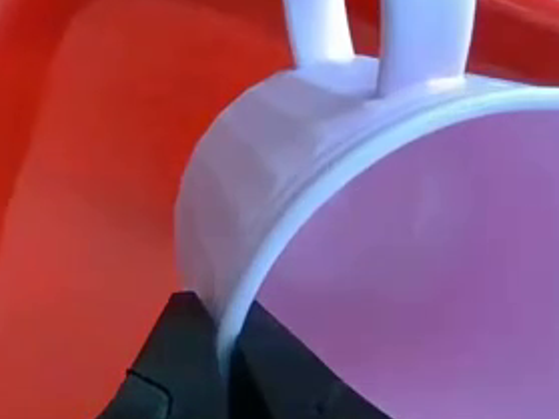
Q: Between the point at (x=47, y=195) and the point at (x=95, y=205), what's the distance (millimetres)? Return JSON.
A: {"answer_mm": 16}
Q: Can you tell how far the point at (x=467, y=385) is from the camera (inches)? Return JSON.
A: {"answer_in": 6}
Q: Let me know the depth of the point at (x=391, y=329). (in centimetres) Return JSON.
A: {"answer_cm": 15}
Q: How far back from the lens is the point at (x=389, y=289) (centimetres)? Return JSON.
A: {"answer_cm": 15}
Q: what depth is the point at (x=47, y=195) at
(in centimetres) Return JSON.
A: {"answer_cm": 20}
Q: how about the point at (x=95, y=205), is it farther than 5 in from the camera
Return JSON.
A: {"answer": true}
